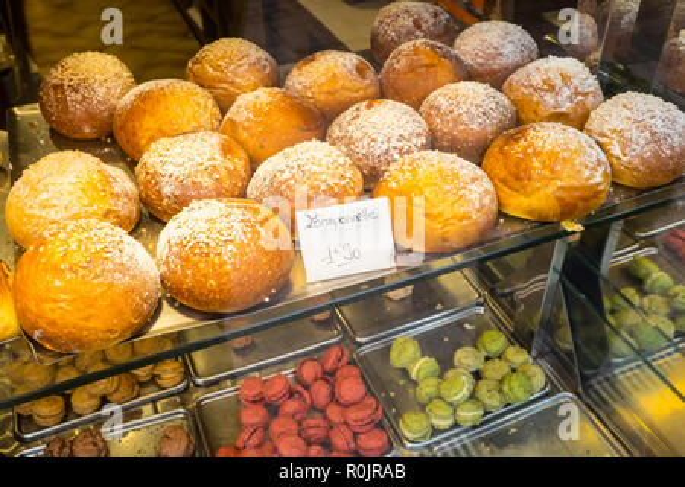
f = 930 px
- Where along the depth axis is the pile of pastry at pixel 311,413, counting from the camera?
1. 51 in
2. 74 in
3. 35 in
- 3.
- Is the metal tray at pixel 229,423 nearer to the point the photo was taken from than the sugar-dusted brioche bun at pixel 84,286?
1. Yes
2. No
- 2.
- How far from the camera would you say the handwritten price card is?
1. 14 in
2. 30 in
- 2.
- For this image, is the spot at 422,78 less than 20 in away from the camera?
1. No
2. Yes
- 1.
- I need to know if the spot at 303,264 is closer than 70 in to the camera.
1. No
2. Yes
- 2.
